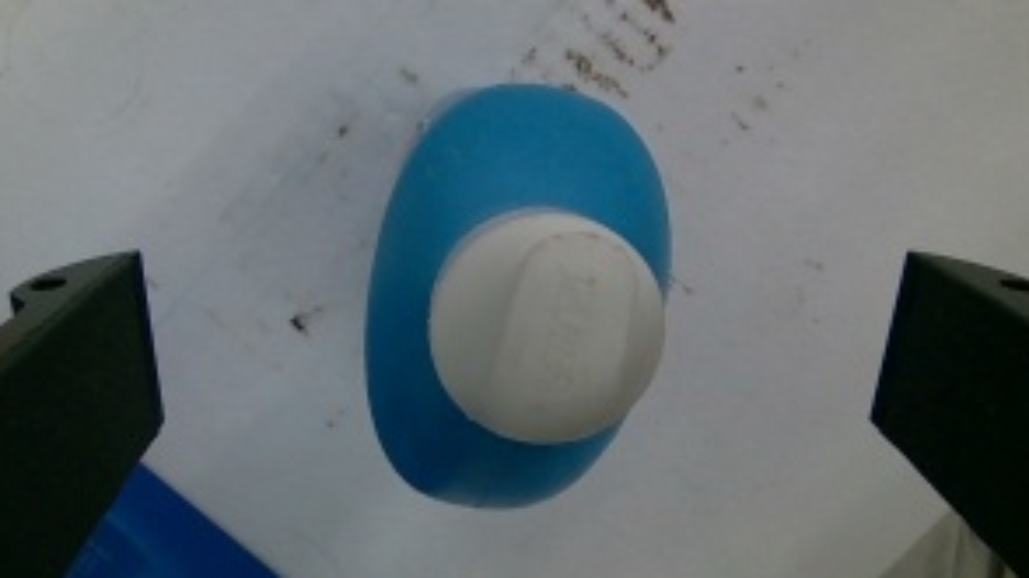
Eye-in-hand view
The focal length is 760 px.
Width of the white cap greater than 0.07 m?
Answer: no
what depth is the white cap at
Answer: approx. 0.10 m
